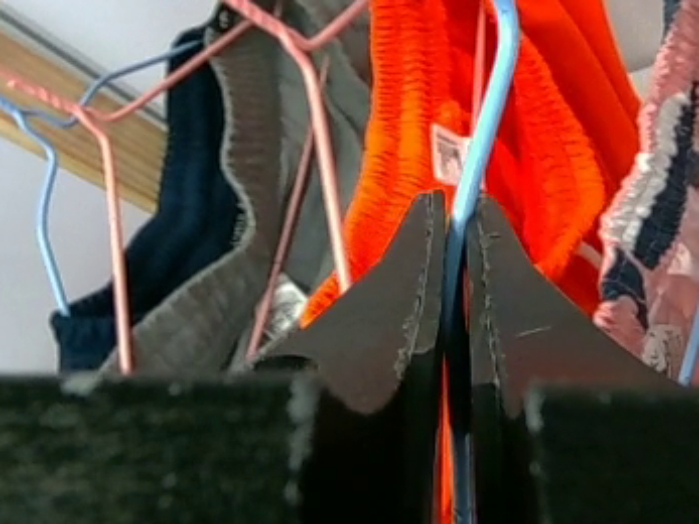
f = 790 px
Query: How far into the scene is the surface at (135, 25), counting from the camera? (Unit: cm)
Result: 84.8 cm
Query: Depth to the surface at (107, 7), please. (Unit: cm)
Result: 83.2 cm
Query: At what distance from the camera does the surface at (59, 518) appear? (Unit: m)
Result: 0.040 m
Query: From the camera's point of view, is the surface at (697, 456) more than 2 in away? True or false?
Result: false
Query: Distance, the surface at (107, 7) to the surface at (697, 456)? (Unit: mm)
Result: 884 mm
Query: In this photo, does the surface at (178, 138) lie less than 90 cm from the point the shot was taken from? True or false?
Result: true
